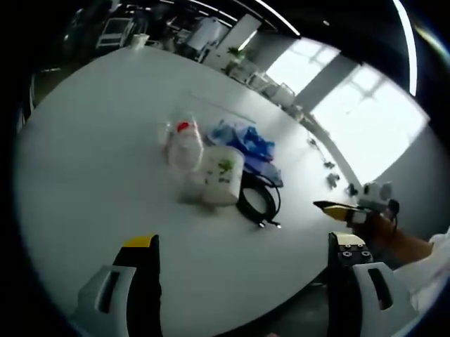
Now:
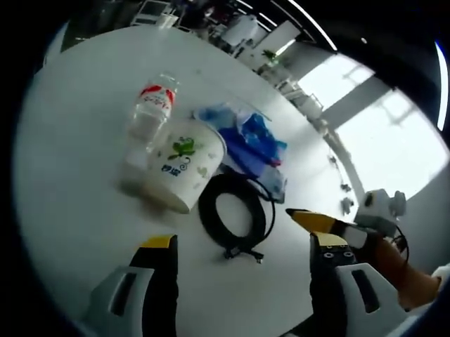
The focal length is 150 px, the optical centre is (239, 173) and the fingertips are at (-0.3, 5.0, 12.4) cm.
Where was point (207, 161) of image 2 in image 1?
[239, 170]
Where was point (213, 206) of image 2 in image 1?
[244, 198]
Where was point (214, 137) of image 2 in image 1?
[239, 154]
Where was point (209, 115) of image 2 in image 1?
[217, 134]
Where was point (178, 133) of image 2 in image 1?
[216, 156]
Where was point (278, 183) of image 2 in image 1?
[275, 173]
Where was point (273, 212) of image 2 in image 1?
[278, 194]
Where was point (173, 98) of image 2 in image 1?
[197, 129]
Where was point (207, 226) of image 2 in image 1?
[242, 211]
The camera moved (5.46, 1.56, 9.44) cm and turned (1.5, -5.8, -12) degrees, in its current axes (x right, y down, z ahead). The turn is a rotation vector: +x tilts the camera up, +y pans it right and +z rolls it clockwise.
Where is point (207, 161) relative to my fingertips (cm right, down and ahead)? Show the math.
In image 1: (239, 170)
Lens distortion: small
Corrected for the turn = (239, 170) rotated by (-1.5, 5.8, 12) degrees = (254, 176)
Shift in x = 254 - 207 = 47 px
Pixels from centre = 254 - 239 = 15 px
Depth = (focal length * move right - pixels from centre * move ahead) / shift = (150 * 5.46 - 15 * 9.44) / 47 = (819 - 141.6) / 47 = 677.4 / 47 = 14.4 cm
Right of the camera = (x - centre x) * depth / focal length = (207 - 239) * 14.4 / 150 = -3.1 cm
Down from the camera = (y - centre y) * depth / focal length = (161 - 173) * 14.4 / 150 = -1.2 cm
From the fingertips = (right, down, depth) - fingertips = (-3.1, -1.2, 14.4) - (-0.3, 5.0, 12.4) = (-2.8, -6.2, 2.0) cm
Between the fingers? no
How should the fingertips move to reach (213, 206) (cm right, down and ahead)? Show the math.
In image 1: (244, 198)
Lens distortion: small
Corrected for the turn = (244, 198) rotated by (-1.5, 5.8, 12) degrees = (253, 204)
Shift in x = 253 - 213 = 40 px
Pixels from centre = 253 - 239 = 14 px
Depth = (focal length * move right - pixels from centre * move ahead) / shift = (150 * 5.46 - 14 * 9.44) / 40 = (819 - 132.16) / 40 = 686.84 / 40 = 17.2 cm
Right of the camera ≈ -3.1 cm
Down from the camera ≈ 3.9 cm
From the fingertips = (right, down, depth) - fingertips = (-3.1, 3.9, 17.2) - (-0.3, 5.0, 12.4) = (-2.8, -1.1, 4.8) cm
Between the fingers? no
